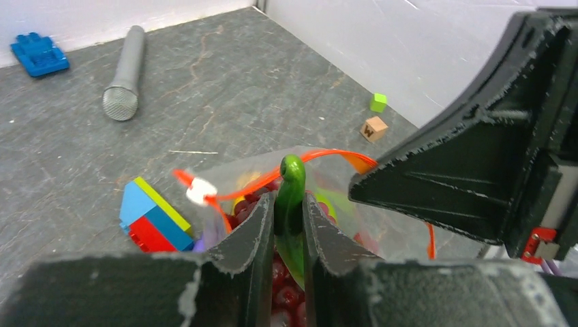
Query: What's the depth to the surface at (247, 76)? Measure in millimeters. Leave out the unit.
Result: 565
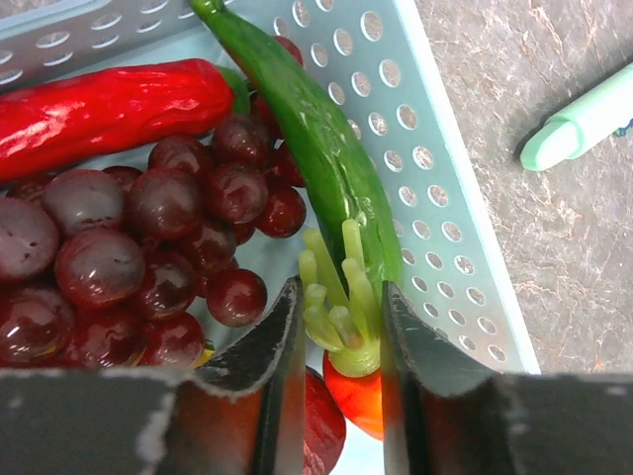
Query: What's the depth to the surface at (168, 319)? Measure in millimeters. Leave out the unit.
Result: 130
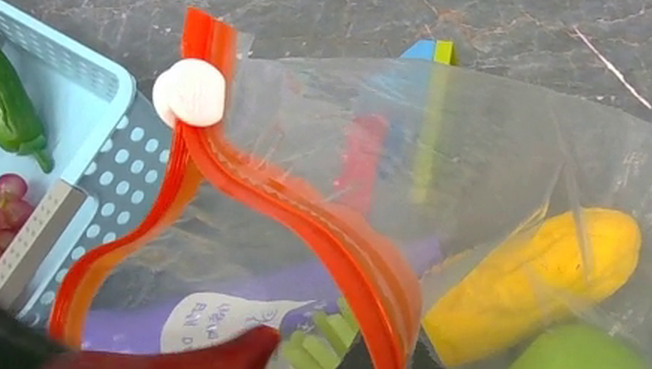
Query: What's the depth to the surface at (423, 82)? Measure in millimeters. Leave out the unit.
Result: 365
